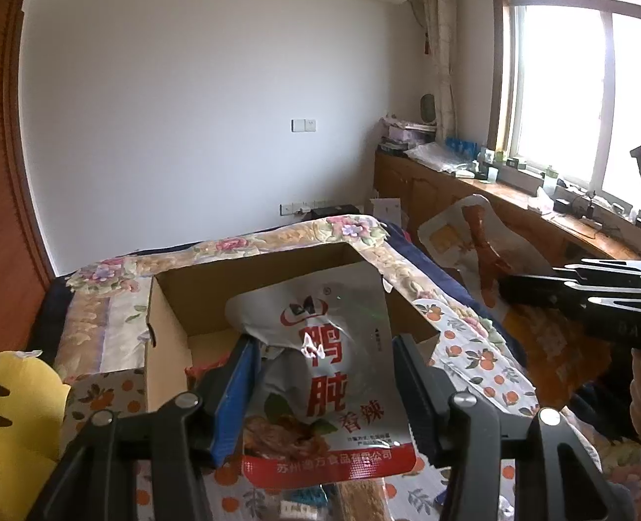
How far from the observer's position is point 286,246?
4.148ft

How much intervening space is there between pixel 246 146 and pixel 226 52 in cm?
65.2

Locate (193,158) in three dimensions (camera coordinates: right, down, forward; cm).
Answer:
(-79.7, -64.1, 171.3)

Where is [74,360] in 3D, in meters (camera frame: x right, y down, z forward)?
(-0.642, 0.256, 0.564)

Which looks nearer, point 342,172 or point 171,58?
point 171,58

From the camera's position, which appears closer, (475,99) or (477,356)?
(477,356)

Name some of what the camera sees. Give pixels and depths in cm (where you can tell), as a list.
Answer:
- brown snack bar (366, 511): 21.8 cm
- grey-and-red snack pouch (329, 371): 10.6 cm
- yellow plush toy (8, 425)
- small clear-wrapped packet (297, 504)
- open cardboard box (171, 331): 36.9 cm
- orange-print cloth (477, 371): 39.9 cm

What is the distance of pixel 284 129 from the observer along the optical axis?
1861 millimetres

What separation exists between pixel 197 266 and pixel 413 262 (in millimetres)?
953

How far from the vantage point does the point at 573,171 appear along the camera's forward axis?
1.267 metres

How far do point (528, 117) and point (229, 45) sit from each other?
1933 millimetres

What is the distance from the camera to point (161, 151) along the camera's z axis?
1.602 metres

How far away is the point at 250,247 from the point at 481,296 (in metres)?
1.140

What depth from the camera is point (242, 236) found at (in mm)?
1342

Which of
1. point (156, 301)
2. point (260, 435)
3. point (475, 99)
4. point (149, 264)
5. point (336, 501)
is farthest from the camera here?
point (475, 99)

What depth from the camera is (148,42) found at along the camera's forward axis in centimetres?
122.5

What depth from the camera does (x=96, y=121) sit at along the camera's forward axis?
131.7cm

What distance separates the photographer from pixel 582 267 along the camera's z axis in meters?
0.153
